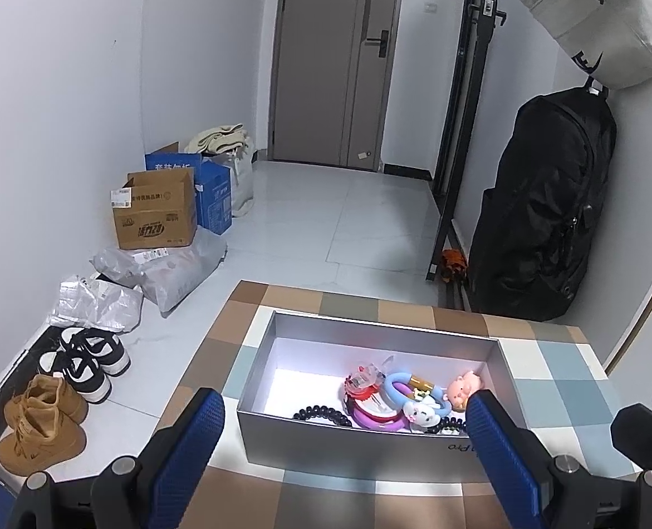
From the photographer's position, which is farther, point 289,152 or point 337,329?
point 289,152

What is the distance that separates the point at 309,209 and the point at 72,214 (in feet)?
3.726

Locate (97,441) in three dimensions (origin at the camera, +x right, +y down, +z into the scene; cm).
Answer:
(-52.0, 37.1, 56.2)

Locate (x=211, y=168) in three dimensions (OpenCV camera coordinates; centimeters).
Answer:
(-46.9, -40.3, 132.0)

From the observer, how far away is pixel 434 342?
251mm

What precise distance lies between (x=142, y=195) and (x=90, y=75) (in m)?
0.451

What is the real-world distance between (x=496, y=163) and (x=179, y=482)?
1.226 metres

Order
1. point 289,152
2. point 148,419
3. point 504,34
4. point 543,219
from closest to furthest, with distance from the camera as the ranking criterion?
1. point 543,219
2. point 148,419
3. point 504,34
4. point 289,152

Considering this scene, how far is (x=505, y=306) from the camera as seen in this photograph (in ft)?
1.795

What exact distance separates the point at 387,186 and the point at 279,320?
207.6cm

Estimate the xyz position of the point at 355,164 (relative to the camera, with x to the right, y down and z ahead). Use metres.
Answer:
(0.213, -0.747, 2.485)

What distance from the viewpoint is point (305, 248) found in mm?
1366

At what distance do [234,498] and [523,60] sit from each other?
1.214 metres

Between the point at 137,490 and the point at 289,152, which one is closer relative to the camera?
the point at 137,490

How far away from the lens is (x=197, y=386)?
0.255m

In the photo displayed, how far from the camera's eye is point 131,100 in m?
0.983

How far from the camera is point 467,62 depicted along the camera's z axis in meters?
1.709

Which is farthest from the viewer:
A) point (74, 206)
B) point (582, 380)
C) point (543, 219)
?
point (74, 206)

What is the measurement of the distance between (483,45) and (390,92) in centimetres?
151.8

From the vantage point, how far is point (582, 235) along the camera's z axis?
43.2cm

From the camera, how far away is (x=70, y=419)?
548 mm

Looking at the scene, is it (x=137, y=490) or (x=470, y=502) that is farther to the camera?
(x=470, y=502)

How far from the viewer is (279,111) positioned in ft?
7.749
